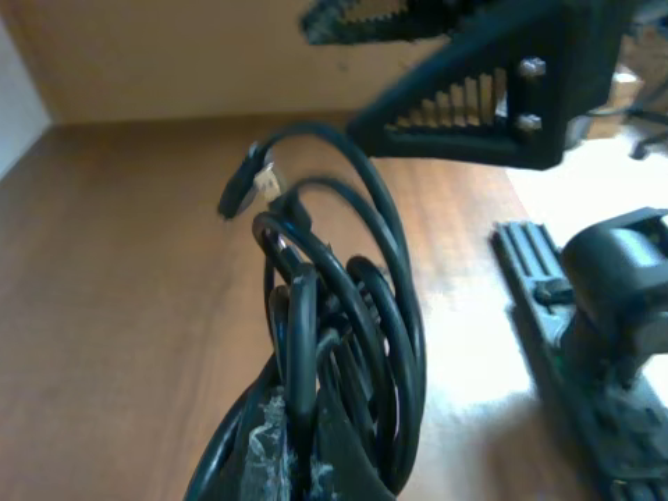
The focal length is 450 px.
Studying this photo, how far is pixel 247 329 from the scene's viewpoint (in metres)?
0.477

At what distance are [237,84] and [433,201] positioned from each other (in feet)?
1.388

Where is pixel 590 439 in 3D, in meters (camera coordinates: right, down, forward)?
(0.201, 0.148, 0.362)

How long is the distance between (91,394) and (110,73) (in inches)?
24.01

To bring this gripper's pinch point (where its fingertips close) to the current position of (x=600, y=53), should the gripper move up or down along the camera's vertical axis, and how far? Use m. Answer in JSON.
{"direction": "up", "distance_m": 0.096}

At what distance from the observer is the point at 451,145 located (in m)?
0.166

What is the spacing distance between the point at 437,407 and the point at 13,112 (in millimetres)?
818

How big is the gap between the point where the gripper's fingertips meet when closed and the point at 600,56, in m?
0.142

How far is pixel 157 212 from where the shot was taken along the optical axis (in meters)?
0.632

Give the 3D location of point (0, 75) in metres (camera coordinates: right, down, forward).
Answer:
(-0.553, -0.290, 0.714)

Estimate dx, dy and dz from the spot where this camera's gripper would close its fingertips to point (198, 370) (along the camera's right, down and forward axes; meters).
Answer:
(-0.129, 0.086, 0.346)

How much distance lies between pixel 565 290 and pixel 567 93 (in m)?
0.358

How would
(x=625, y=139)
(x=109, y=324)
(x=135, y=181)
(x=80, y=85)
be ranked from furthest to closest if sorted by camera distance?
(x=625, y=139), (x=80, y=85), (x=135, y=181), (x=109, y=324)

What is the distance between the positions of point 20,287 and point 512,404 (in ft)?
1.853

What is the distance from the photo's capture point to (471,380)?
0.429m

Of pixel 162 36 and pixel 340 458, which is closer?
pixel 340 458

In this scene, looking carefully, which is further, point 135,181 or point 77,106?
point 77,106

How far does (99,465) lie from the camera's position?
37.5 cm

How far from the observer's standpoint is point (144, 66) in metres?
0.780

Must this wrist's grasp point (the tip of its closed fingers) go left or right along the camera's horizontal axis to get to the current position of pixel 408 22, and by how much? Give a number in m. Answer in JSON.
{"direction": "right", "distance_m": 0.045}

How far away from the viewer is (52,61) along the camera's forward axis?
2.550 ft

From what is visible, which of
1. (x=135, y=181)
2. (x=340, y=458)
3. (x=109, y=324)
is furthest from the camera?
(x=135, y=181)

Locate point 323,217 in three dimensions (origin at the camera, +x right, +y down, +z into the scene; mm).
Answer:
(-15, -44, 610)

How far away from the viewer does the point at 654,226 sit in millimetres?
329

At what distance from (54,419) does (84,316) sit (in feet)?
0.409

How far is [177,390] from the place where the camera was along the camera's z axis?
1.397 feet

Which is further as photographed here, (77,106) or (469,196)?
(77,106)
